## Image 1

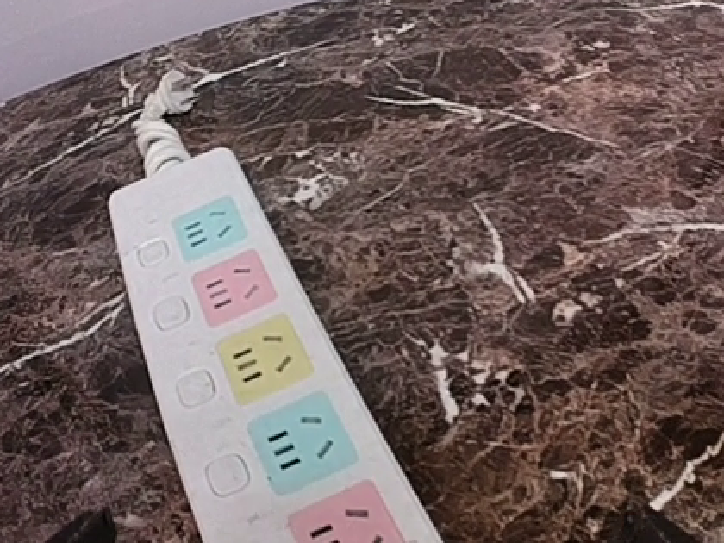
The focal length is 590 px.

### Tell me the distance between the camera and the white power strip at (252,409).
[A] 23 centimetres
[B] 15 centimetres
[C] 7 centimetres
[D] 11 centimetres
A

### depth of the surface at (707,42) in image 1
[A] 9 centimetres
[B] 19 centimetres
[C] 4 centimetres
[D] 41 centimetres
D

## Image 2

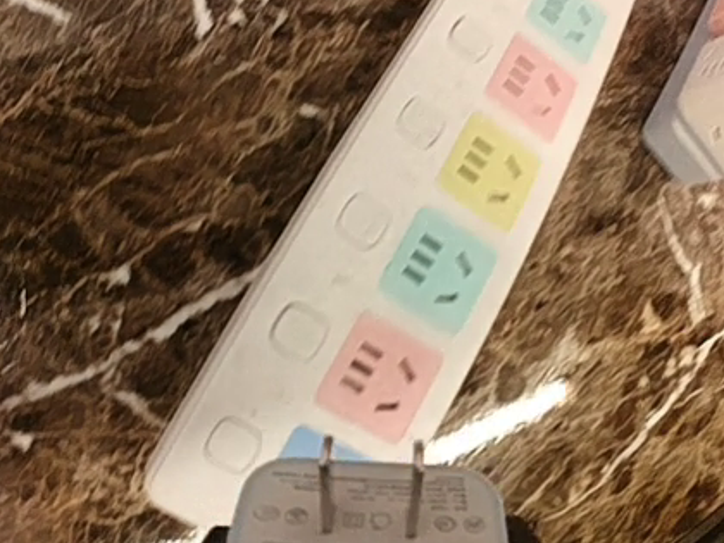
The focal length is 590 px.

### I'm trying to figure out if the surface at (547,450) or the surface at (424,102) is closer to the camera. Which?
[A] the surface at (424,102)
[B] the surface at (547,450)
A

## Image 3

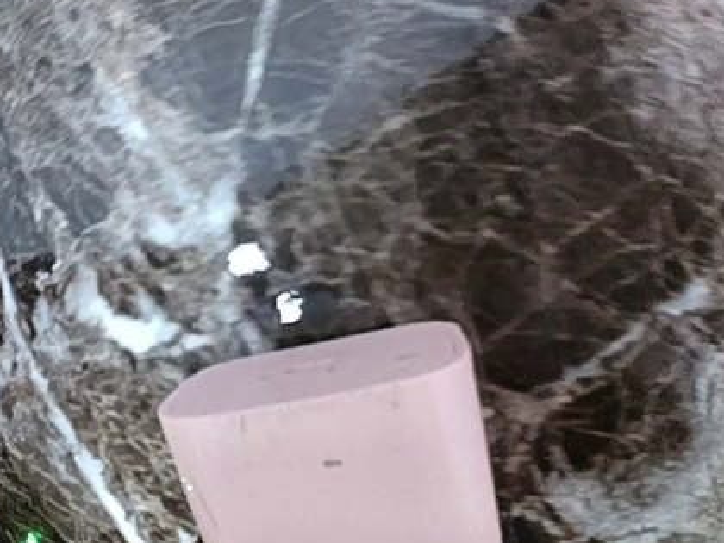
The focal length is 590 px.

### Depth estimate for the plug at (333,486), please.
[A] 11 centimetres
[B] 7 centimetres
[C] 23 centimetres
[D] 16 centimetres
B

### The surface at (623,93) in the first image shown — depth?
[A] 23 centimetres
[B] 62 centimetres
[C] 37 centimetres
C

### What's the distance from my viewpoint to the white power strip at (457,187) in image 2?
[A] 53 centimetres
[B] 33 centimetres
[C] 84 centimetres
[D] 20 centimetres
D

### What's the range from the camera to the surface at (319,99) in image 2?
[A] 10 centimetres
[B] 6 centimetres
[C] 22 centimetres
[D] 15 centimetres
C

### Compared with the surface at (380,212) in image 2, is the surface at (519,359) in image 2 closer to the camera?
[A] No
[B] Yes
A

